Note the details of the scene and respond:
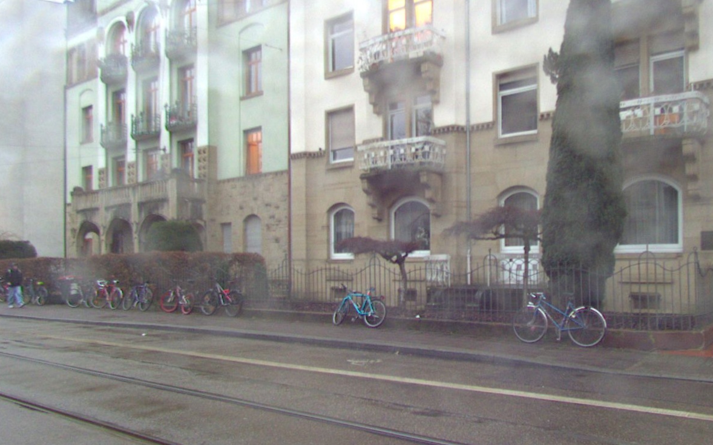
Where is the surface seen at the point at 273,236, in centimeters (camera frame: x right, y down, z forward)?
(-344, 56, 2544)

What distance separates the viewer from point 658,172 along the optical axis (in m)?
15.4

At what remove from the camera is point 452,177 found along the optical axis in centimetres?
1943

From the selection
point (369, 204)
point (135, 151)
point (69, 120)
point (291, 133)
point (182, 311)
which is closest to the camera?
point (182, 311)

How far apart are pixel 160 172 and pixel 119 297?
9399 millimetres

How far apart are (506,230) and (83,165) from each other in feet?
96.7

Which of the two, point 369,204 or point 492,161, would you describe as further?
point 369,204

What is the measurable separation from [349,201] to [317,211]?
1.73m

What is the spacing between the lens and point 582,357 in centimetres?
988

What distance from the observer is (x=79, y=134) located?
37.2 meters

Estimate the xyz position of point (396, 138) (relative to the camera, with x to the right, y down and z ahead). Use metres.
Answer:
(1.59, -3.16, 23.56)

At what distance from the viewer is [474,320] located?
12582 millimetres

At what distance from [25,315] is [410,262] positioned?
533 inches

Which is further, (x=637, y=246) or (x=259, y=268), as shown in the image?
(x=259, y=268)

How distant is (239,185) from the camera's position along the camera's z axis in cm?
2696

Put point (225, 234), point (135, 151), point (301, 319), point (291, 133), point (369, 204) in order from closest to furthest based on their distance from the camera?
point (301, 319), point (369, 204), point (291, 133), point (225, 234), point (135, 151)

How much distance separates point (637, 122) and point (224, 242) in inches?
728

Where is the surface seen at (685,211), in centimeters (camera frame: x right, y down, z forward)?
(830, -26, 1475)

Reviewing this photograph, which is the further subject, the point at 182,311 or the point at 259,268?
the point at 259,268

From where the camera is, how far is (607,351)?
394 inches

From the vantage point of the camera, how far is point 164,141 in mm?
30189

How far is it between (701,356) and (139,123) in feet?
93.4

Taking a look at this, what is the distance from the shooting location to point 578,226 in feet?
36.9
